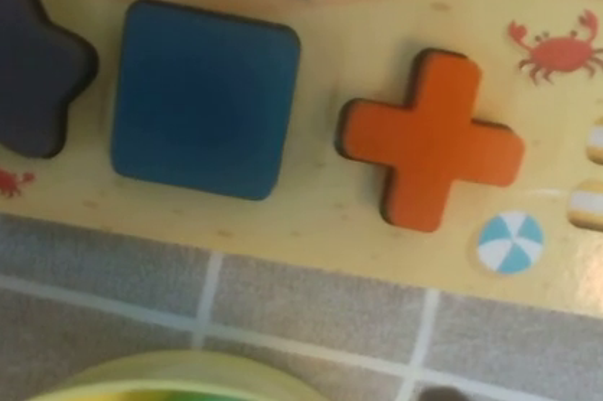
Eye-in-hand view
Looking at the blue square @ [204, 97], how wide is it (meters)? 0.034
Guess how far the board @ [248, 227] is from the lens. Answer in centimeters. 18.3
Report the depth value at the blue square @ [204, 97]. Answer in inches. 6.6
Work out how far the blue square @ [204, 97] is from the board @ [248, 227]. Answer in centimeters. 2.9
